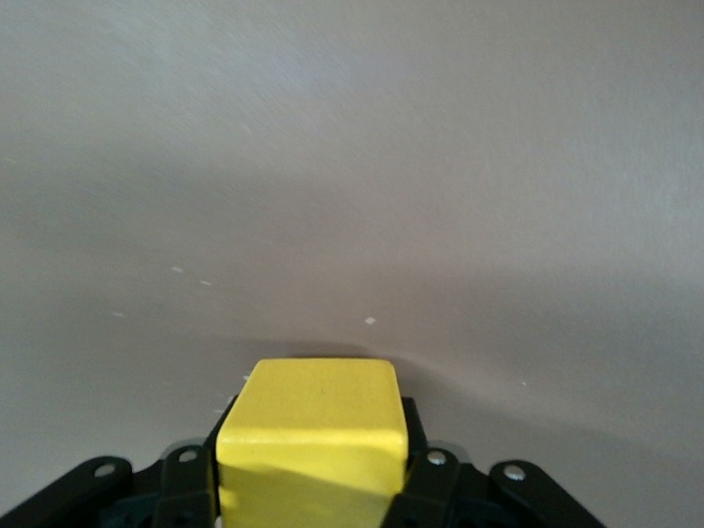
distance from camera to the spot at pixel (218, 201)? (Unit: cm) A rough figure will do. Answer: 16 cm.
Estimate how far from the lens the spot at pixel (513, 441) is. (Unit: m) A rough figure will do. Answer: Roughly 0.17 m.
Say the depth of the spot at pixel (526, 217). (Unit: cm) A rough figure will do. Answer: The depth is 15 cm.
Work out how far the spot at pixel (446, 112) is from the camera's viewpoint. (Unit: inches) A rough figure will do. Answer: About 6 in.
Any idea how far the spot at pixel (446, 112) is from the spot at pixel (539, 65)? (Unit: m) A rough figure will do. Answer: Around 0.03 m.
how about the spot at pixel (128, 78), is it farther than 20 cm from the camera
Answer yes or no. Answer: No
